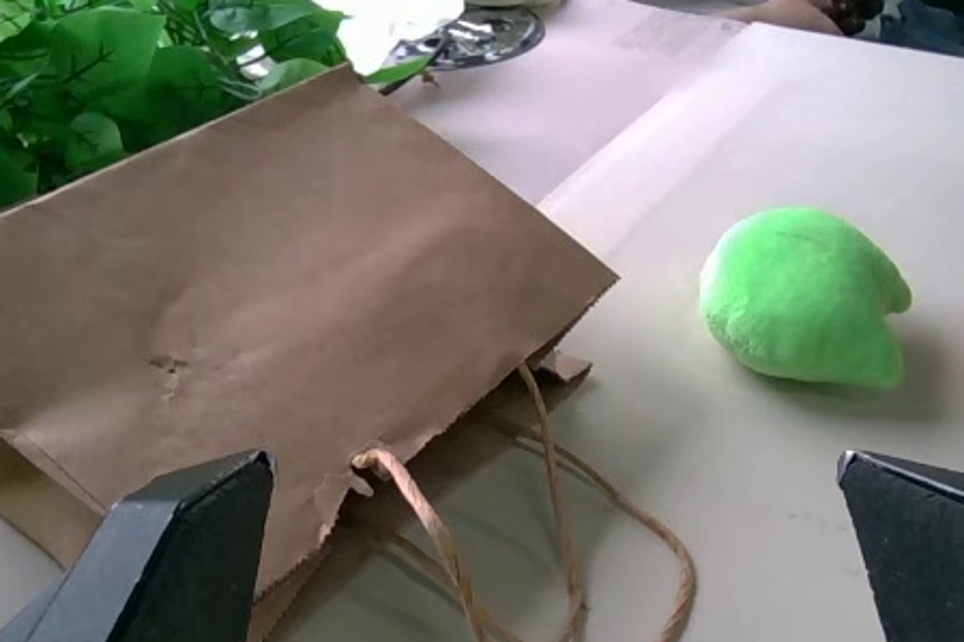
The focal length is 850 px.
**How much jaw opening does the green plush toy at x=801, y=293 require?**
Maybe 0.088 m.

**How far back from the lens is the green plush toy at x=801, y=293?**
The green plush toy at x=801, y=293 sits about 0.309 m away.

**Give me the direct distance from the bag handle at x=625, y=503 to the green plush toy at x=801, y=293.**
It's about 0.102 m.

